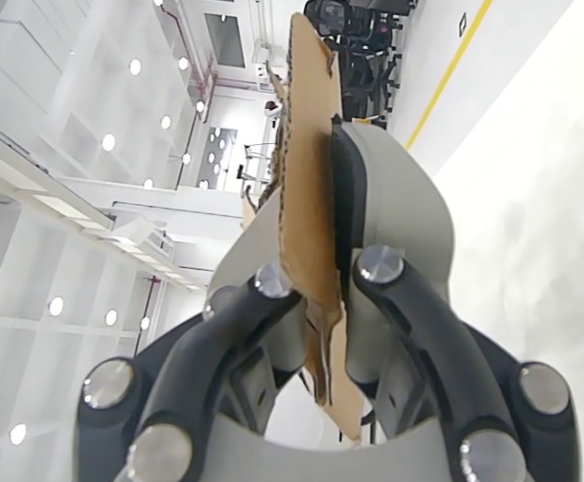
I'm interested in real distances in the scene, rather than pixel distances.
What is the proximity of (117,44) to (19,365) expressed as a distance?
3.985 m

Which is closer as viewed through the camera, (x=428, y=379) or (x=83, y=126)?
(x=428, y=379)

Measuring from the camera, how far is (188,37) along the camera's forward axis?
272.47 inches

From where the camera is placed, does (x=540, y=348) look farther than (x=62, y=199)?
No

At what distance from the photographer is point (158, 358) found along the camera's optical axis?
0.087 meters

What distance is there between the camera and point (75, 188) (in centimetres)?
532.0

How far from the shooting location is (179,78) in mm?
7015

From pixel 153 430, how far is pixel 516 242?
40.8cm

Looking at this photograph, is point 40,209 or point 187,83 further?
point 187,83

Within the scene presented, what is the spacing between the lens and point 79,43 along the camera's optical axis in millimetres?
5091

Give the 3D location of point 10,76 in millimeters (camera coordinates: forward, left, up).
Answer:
(4395, 2778, 1605)

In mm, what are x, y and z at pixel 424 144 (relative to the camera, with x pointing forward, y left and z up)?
(2720, -847, 609)

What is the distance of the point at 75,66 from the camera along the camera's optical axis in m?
5.054

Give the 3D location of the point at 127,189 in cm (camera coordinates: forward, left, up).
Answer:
(541.4, 192.2, 61.0)

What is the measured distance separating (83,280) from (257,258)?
6511mm

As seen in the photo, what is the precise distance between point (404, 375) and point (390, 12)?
3.570m

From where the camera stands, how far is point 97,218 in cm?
525.9

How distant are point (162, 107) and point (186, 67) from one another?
2.542 ft

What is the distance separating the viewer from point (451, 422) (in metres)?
0.067

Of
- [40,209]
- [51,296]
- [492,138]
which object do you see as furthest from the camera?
[51,296]

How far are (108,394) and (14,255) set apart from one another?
5644 mm

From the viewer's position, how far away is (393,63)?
3.511m

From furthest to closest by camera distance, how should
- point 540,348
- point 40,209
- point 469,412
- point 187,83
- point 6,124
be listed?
point 187,83
point 40,209
point 6,124
point 540,348
point 469,412
